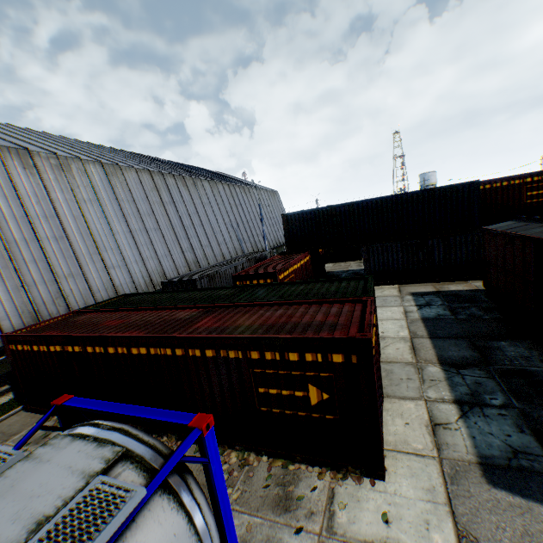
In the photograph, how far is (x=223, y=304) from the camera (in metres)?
9.00

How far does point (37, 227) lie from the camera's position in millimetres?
14303

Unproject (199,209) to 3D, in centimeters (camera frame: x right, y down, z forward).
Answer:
(-729, -624, 2768)

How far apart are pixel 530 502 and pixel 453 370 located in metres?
4.18

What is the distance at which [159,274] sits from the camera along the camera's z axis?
2056 centimetres

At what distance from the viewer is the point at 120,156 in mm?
25594

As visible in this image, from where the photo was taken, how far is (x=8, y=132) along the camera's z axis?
19.2 metres

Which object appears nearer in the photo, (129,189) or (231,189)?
(129,189)

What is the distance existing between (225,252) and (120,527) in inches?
1081

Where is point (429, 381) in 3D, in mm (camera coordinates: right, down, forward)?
(4719, 3284, 8231)

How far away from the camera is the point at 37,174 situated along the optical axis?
595 inches

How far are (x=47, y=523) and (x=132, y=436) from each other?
110cm

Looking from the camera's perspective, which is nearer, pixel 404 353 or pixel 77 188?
pixel 404 353

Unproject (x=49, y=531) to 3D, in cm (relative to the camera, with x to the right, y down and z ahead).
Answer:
(-194, 226, 238)

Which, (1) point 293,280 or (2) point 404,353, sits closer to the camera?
(2) point 404,353

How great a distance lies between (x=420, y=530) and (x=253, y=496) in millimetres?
3009

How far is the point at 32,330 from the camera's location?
33.3 feet

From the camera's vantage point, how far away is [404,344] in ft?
35.0

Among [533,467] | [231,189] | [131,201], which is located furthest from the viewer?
[231,189]

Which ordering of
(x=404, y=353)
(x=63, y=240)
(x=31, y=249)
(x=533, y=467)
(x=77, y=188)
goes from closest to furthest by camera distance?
1. (x=533, y=467)
2. (x=404, y=353)
3. (x=31, y=249)
4. (x=63, y=240)
5. (x=77, y=188)

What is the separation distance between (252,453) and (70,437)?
167 inches

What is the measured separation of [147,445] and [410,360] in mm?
8849

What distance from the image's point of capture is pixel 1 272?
12.4m
